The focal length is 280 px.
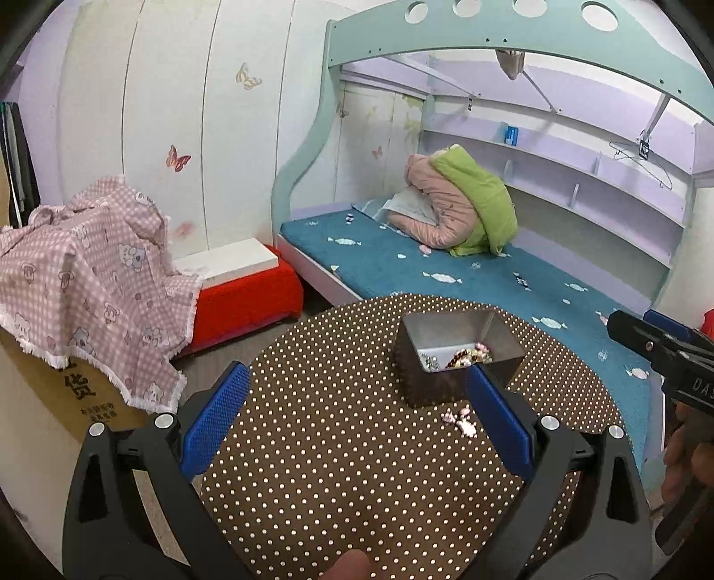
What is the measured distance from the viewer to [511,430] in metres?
0.07

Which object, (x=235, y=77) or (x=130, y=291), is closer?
(x=130, y=291)

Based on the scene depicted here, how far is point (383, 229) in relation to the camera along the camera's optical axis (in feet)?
5.06

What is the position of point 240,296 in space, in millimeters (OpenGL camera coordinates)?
(-519, -42, -1142)

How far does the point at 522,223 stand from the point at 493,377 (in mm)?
1776

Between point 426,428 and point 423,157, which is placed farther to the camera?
point 423,157

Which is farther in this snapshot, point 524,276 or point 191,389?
point 524,276

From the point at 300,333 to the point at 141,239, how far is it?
798 mm

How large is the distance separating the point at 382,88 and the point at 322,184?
0.78 metres

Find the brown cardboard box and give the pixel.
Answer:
(80, 402)

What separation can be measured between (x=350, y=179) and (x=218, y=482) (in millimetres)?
1711

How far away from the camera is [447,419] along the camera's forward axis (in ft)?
0.89

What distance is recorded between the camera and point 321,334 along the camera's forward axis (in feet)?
1.27

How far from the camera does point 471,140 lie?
153.5 cm

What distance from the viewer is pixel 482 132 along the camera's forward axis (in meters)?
1.47

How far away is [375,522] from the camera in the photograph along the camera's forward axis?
0.17 metres

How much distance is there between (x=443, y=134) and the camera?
1.68m

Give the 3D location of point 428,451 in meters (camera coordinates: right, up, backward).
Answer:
(0.074, -0.173, -0.244)
